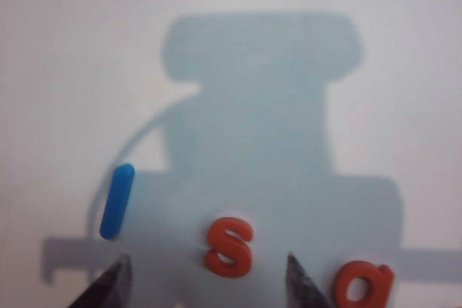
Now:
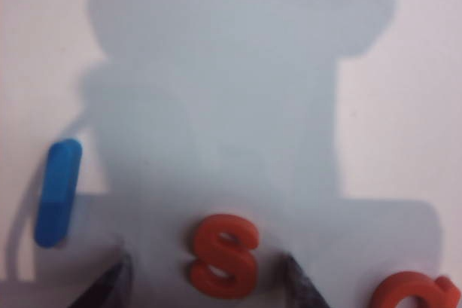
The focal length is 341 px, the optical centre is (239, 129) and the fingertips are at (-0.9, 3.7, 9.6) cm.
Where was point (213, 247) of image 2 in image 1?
[221, 240]
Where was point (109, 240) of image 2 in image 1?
[149, 236]
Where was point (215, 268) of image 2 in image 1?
[223, 256]
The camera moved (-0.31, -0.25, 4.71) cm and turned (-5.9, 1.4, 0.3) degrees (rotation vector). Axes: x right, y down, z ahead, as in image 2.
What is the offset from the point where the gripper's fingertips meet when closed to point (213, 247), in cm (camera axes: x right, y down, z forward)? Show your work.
In image 1: (221, 240)
Lens distortion: small
With the camera's turn undone = (221, 240) rotated by (5.9, -1.4, -0.3) degrees = (214, 203)
Parallax in y = 203 - 247 = -44 px
Pixels from centre = 203 - 129 = 74 px
Depth = (focal length · move down - pixels from centre · move ahead) / parallax = (341 · (-0.25) - 74 · 4.71) / (-44) = (-85.25 - 348.54) / (-44) = -433.79 / (-44) = 9.9 cm
Right of the camera = (x - centre x) · depth / focal length = (213 - 239) · 9.9 / 341 = -0.8 cm
Down from the camera = (y - centre y) · depth / focal length = (247 - 129) · 9.9 / 341 = 3.4 cm
Offset = (right, down, depth) - fingertips = (-0.8, 3.4, 9.9) - (-0.9, 3.7, 9.6) = (0.1, -0.3, 0.3) cm
If I closed now, would that point be between the fingertips? yes
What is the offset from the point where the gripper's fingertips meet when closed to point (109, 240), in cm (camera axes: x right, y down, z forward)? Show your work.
In image 1: (149, 236)
Lens distortion: small
With the camera's turn undone = (149, 236) rotated by (5.9, -1.4, -0.3) degrees = (143, 200)
Parallax in y = 200 - 240 = -40 px
Pixels from centre = 200 - 129 = 71 px
Depth = (focal length · move down - pixels from centre · move ahead) / parallax = (341 · (-0.25) - 71 · 4.71) / (-40) = (-85.25 - 334.41) / (-40) = -419.66 / (-40) = 10.5 cm
Right of the camera = (x - centre x) · depth / focal length = (109 - 239) · 10.5 / 341 = -4.0 cm
Down from the camera = (y - centre y) · depth / focal length = (240 - 129) · 10.5 / 341 = 3.4 cm
Offset = (right, down, depth) - fingertips = (-4.0, 3.4, 10.5) - (-0.9, 3.7, 9.6) = (-3.1, -0.3, 0.9) cm
If I closed now, would that point be between the fingertips? maybe
